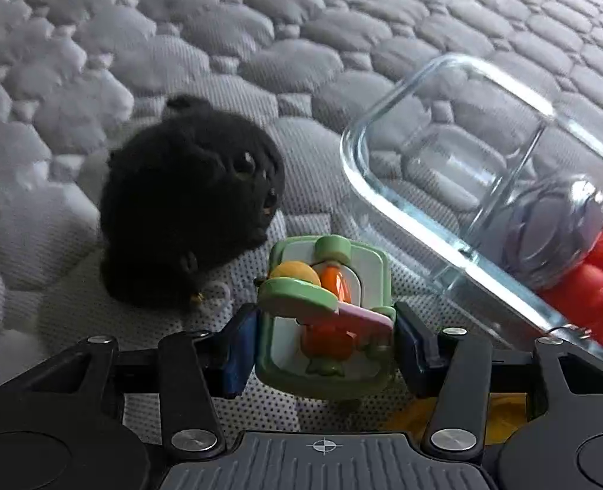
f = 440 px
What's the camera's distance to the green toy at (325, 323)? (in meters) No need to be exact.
0.11 meters

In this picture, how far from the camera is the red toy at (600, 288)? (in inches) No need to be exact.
7 inches

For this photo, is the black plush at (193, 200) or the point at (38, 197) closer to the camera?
the black plush at (193, 200)

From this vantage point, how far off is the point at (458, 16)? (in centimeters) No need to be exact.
38 centimeters

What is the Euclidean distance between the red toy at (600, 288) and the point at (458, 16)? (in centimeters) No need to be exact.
32 centimeters

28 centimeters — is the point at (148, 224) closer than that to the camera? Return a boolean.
true

